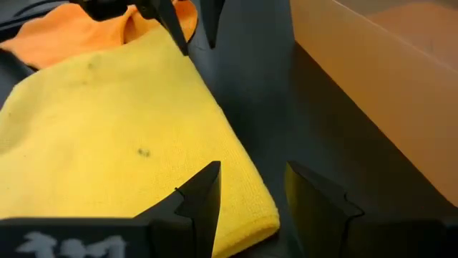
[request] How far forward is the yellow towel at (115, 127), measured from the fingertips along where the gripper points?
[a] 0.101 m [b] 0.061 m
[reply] a
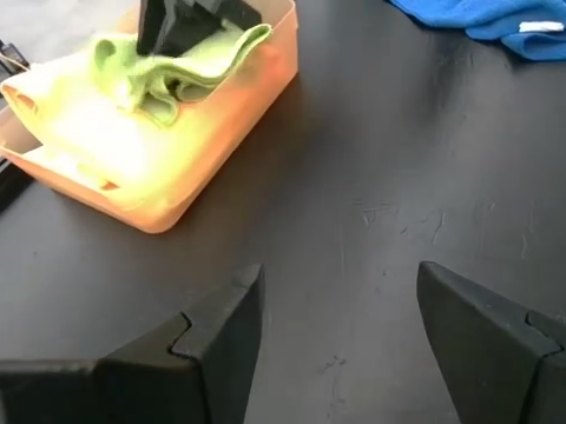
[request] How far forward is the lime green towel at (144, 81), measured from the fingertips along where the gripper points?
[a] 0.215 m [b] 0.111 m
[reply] a
